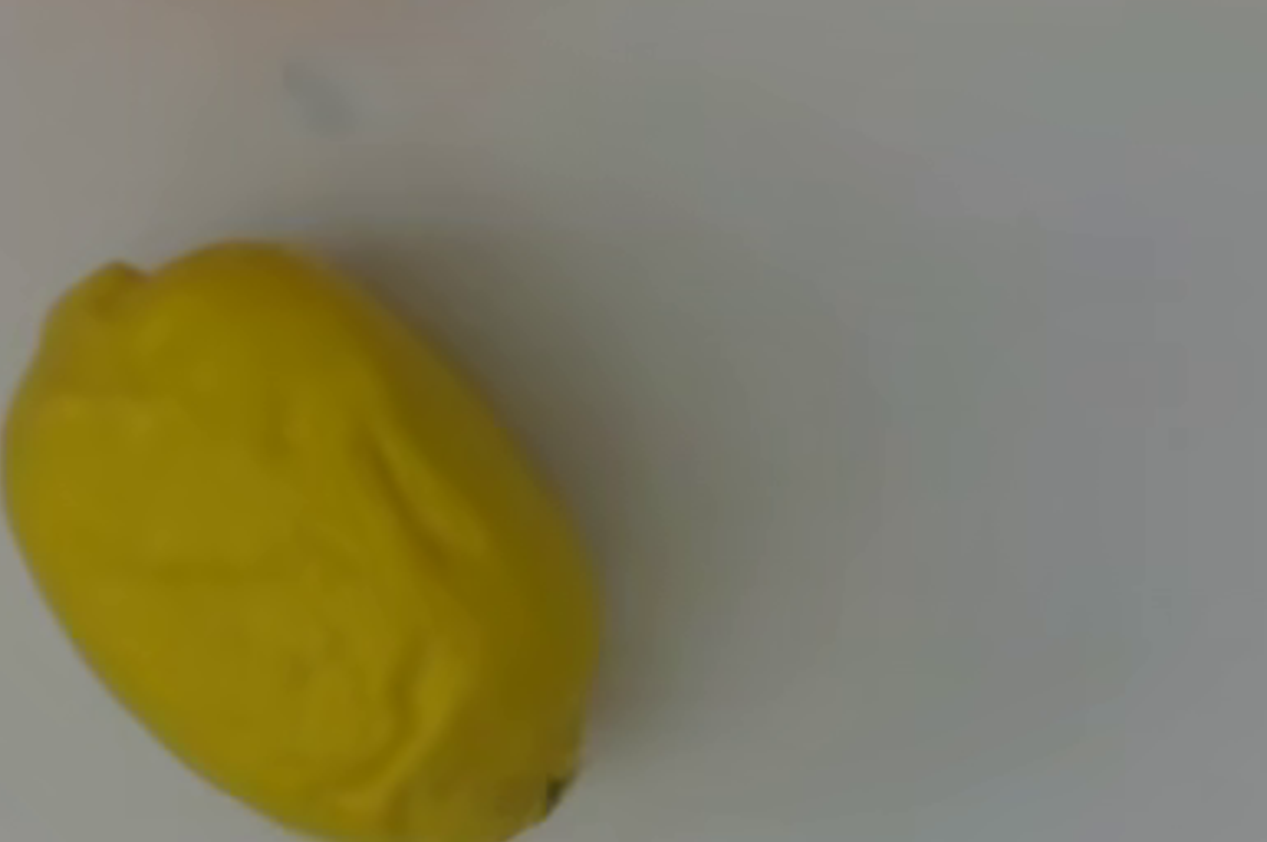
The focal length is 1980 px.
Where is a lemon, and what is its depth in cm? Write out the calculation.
Location: (278, 518)
Opposite edges: (58, 306), (554, 802)
Size in the image = √((554 - 58)² + (802 - 306)²) = 701 px
True size ≈ 8.8 cm
Distance = focal length · true size / size in the image = 1980 · 8.8 / 701 = 24.9 cm
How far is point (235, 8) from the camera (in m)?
0.281
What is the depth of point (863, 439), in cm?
27.7
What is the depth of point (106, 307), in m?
0.242
